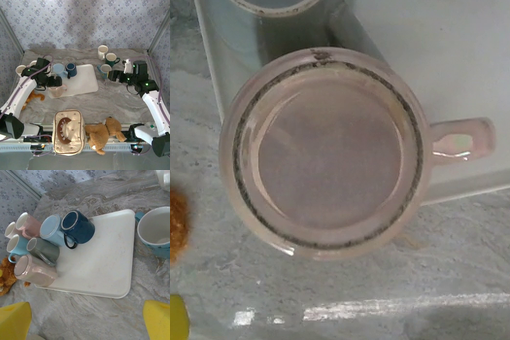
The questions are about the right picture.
approach-axis distance from the gripper tips to the pink mug located at [324, 154]: 2.5 inches
the pink mug located at [324, 154] up/down from approach axis (gripper frame): 0.6 inches up
side offset from the fingertips to the pink mug located at [324, 154]: 0.8 inches left
